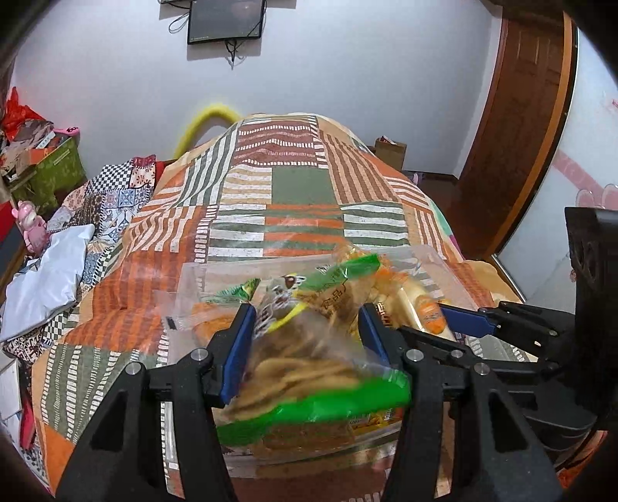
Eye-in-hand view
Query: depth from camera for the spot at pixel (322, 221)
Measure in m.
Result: 0.354
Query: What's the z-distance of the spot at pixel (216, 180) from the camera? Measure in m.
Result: 0.399
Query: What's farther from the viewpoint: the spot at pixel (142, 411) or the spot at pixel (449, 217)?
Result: spot at pixel (449, 217)
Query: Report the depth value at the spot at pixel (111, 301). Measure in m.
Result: 0.235
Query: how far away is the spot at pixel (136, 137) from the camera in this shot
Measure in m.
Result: 1.053
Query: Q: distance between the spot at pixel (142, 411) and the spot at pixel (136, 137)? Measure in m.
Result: 1.616
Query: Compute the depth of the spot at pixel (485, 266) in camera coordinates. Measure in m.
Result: 0.350
